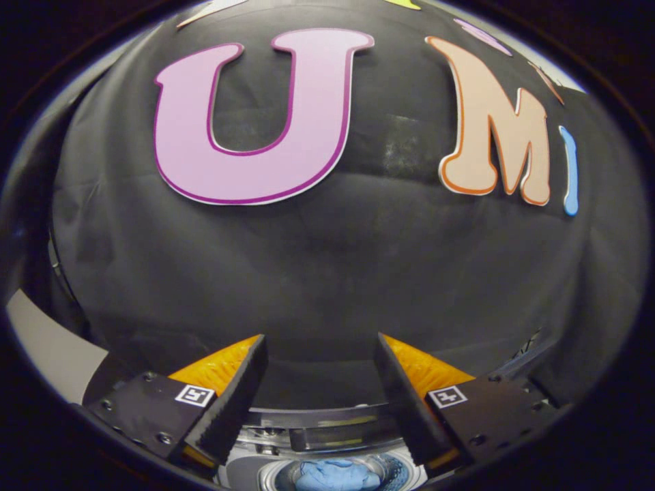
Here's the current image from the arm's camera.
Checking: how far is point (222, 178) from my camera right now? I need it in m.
0.245 meters

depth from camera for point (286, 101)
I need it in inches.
8.0 inches

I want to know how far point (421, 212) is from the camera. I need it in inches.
10.2 inches

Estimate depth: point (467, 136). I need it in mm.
192 millimeters

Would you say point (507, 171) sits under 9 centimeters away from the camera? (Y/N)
N

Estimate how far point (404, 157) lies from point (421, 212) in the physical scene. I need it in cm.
8.0 centimeters

